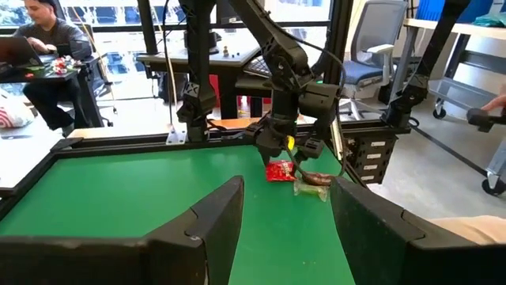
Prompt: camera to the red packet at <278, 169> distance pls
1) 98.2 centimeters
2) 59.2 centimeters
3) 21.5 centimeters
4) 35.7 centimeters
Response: 2

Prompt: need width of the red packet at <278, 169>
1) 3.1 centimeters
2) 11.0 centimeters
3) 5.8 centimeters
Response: 3

